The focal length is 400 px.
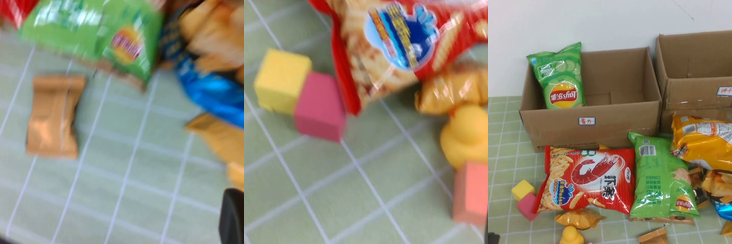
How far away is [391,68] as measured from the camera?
300 mm

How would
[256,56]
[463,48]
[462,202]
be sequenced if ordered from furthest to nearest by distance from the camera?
[256,56]
[463,48]
[462,202]

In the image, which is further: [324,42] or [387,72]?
[324,42]

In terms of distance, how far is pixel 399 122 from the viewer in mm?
341

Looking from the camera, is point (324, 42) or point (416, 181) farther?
point (324, 42)

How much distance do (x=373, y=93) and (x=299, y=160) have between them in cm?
8.2

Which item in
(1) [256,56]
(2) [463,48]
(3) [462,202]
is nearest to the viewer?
(3) [462,202]

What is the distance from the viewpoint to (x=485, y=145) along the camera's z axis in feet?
1.021

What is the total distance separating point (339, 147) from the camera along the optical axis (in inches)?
12.94

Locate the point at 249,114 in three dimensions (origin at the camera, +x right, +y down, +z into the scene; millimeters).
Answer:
(-99, -6, 338)

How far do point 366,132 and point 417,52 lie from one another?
80mm

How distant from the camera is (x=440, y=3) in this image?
307 mm

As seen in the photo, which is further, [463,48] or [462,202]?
[463,48]

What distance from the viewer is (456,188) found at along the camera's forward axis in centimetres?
31.2

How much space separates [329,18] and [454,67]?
133 millimetres

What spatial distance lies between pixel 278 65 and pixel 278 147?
67mm

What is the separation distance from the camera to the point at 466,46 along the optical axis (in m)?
0.319

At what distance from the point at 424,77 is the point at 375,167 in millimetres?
83

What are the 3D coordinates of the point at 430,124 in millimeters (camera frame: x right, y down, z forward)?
(55, 2, 342)

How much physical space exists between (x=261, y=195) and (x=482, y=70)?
0.198 meters

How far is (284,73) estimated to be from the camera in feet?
1.028

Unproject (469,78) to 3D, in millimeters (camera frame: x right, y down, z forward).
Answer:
(81, -34, 314)

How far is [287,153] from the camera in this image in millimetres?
324
